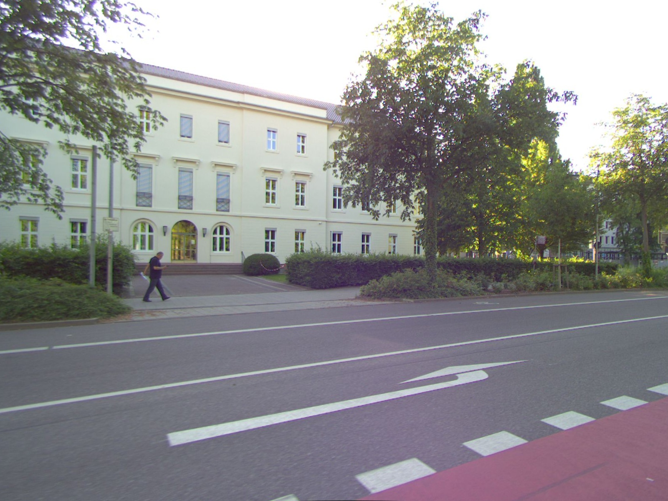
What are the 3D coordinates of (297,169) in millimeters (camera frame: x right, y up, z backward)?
(-3040, 6631, -35355)

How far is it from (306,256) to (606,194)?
1953cm

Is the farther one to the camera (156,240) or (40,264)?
(156,240)

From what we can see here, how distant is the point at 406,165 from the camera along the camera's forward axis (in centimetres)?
1596

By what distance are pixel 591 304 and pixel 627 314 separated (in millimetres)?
2362

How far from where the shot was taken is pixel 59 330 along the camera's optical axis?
28.5ft

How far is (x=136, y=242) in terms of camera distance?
3052cm

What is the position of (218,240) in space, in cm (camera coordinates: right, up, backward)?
(-920, 75, -3318)

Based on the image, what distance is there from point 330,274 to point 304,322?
1102 centimetres

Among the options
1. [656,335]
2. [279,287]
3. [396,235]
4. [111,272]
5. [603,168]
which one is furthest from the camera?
[396,235]

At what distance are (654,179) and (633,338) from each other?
65.5 feet

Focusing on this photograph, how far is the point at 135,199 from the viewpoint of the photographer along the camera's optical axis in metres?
30.2

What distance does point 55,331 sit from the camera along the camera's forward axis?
8411 mm

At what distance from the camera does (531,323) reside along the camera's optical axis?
29.4 feet

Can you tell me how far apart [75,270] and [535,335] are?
14.9 metres

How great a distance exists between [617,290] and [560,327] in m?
13.6

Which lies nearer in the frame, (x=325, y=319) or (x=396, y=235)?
(x=325, y=319)

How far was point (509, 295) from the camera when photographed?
16.4 metres

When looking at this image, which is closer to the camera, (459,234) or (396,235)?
(459,234)

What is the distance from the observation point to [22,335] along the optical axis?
806 centimetres

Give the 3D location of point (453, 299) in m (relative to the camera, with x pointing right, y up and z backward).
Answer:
(4.32, -1.70, -14.70)

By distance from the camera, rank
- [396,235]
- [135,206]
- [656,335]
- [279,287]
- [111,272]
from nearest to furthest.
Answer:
[656,335]
[111,272]
[279,287]
[135,206]
[396,235]

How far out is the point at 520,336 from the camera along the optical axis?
7527mm
